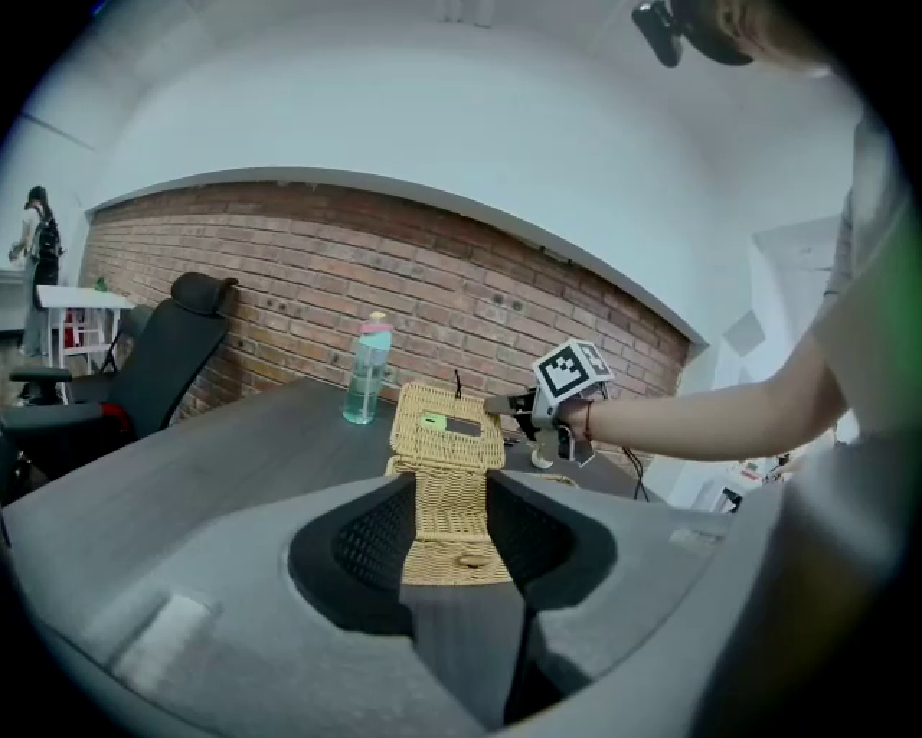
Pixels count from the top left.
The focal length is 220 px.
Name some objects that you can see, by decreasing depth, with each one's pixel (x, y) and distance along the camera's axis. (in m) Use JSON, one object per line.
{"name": "clear water bottle", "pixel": [375, 343], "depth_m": 0.484}
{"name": "wicker basket", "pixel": [453, 545], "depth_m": 0.172}

